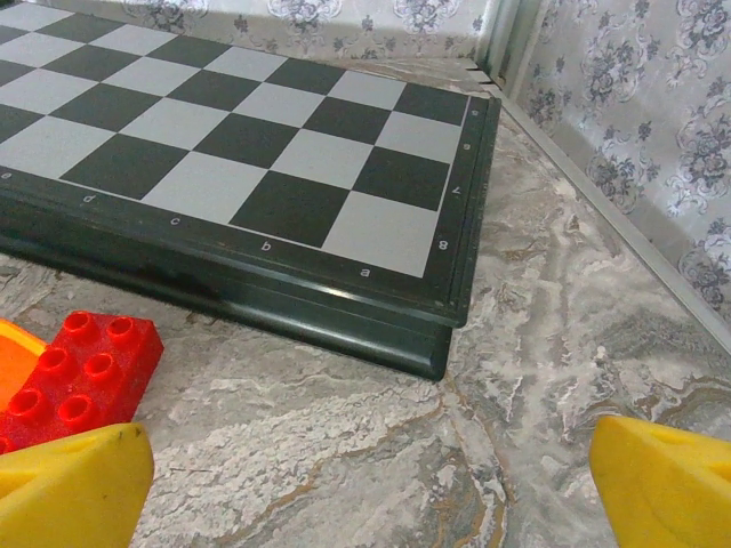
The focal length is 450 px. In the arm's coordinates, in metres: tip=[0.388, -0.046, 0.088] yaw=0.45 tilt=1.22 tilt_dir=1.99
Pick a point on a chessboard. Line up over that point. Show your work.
Chessboard: pixel (295, 199)
Where the gripper would land: (355, 537)
Error right in the image ≈ -0.028 m
Error up in the image ≈ 0.119 m
Image right, in the arm's axes = (cos(yaw), sin(yaw)) = (cos(0.45), sin(0.45)) = (0.900, 0.435)
Image up, in the arm's axes = (-sin(yaw), cos(yaw)) = (-0.435, 0.900)
Move = error right × image right + error up × image up = -0.028 × (0.900, 0.435) + 0.119 × (-0.435, 0.900) = (-0.077, 0.095) m
Goal = tip + move = (0.388, -0.046) + (-0.077, 0.095) = (0.311, 0.049) m
Length of the move = √((-0.077)² + 0.095²) = 0.122 m
Lined up before moving (within 0.02 m)? 0.122 ≥ 0.02, so no
